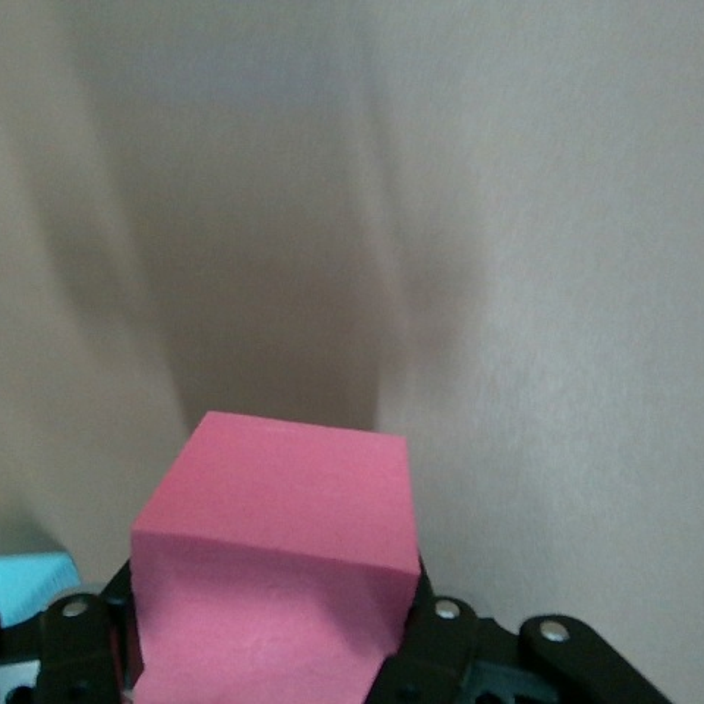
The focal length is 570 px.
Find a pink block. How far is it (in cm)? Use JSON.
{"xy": [275, 561], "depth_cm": 11.4}
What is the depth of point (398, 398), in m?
0.197
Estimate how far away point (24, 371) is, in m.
0.221
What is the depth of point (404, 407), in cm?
19.8
